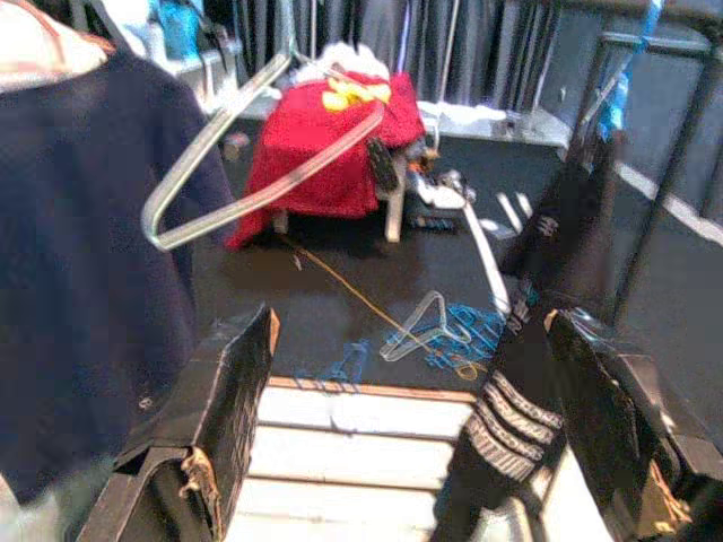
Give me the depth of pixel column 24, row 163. Measured from the camera, pixel column 24, row 163 is 0.45 m away.
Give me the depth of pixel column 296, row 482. Measured from the camera, pixel column 296, row 482 is 0.91 m away.
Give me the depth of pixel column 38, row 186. Measured from the camera, pixel column 38, row 186 is 0.47 m away.
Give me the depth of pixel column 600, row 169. Measured from the camera, pixel column 600, row 169 is 0.46 m away.
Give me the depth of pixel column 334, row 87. Measured from the camera, pixel column 334, row 87 is 1.61 m away.
